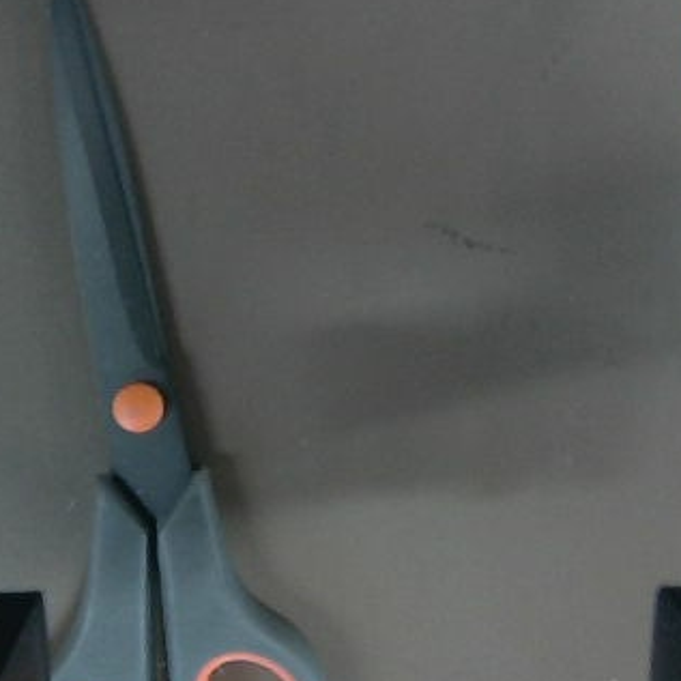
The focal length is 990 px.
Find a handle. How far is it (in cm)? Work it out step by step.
Position in the image: (220, 626)
Endpoints: (170, 661), (314, 656)
Span in the image = √((314 − 170)² + (661 − 656)²) = 144 px
True span ≈ 3.0 cm
Depth = focal length × true span / span in the image = 990 × 3.0 / 144 = 20.6 cm
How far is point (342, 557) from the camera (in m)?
0.21
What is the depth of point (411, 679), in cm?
21.3
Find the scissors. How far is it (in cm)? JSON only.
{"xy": [162, 572], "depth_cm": 20.0}
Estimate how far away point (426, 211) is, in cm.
19.1
